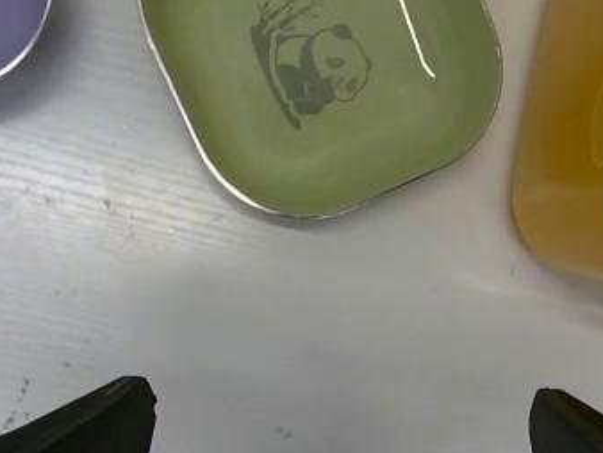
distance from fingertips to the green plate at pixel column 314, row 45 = 9.0 in
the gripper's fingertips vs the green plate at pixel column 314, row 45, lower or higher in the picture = lower
